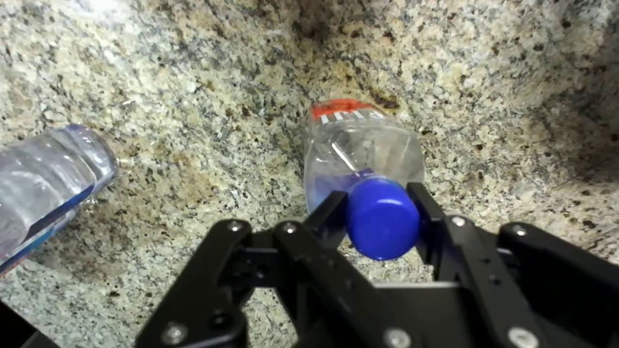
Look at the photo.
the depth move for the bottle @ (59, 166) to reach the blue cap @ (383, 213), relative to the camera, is closer
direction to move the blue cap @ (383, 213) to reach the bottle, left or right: left
